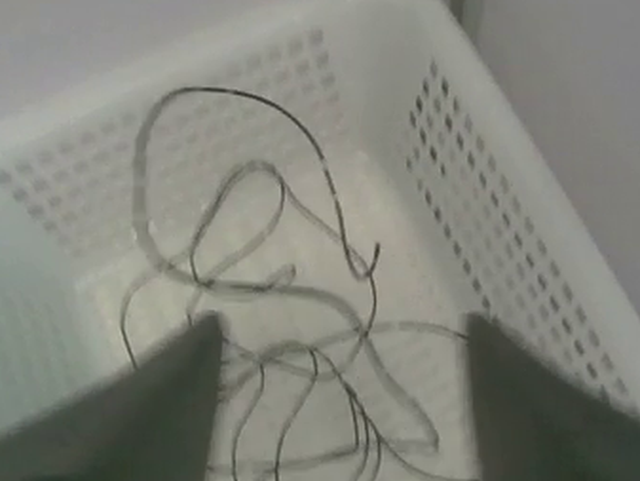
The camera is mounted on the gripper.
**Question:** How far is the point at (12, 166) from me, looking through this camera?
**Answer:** About 13.4 inches from the camera.

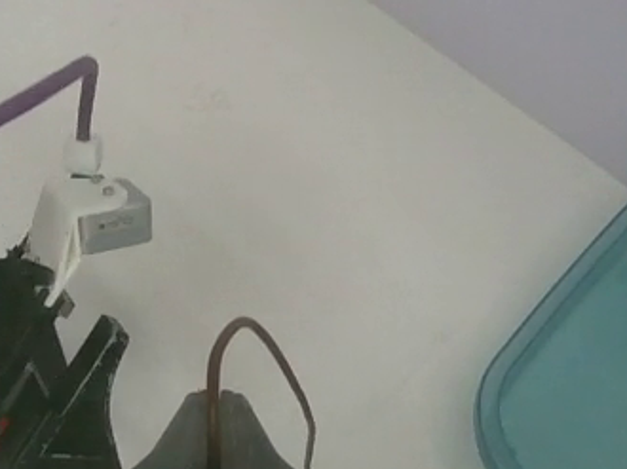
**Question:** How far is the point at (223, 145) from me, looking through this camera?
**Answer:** About 29.0 inches from the camera.

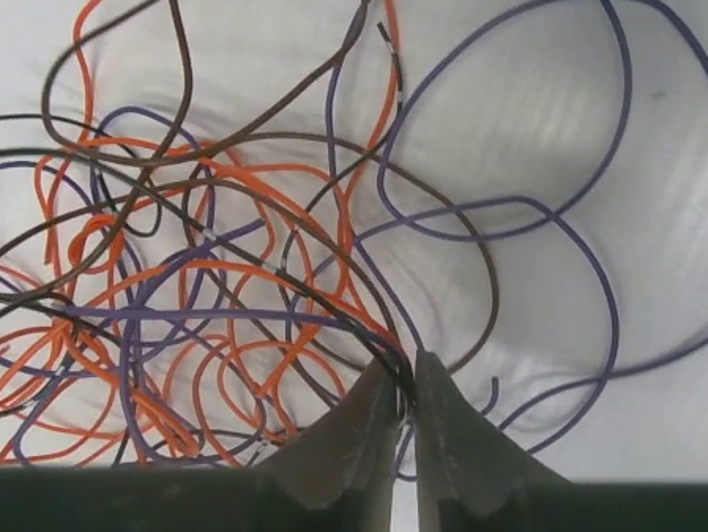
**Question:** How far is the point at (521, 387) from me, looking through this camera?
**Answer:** About 7.1 inches from the camera.

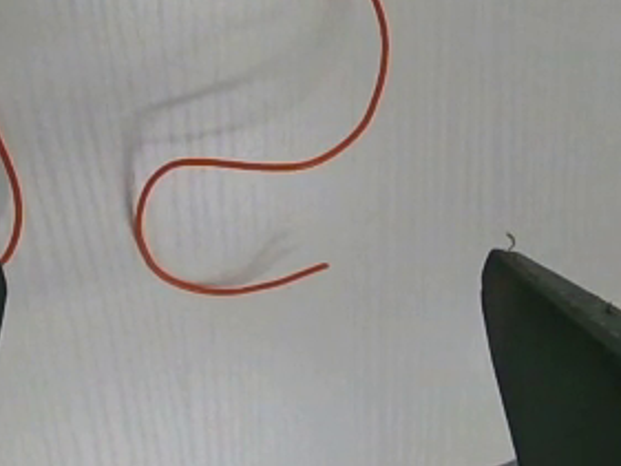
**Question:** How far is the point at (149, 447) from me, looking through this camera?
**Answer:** About 10.7 inches from the camera.

